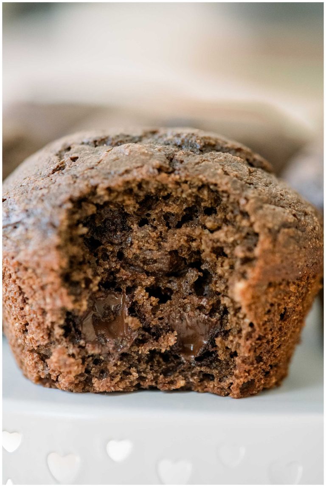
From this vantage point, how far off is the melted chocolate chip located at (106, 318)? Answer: 13.3 cm
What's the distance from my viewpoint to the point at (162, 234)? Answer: 13.2 cm
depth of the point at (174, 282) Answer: 13.6 cm
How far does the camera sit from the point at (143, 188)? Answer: 12.7 cm
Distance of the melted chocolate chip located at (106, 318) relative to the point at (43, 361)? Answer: 1.8 cm
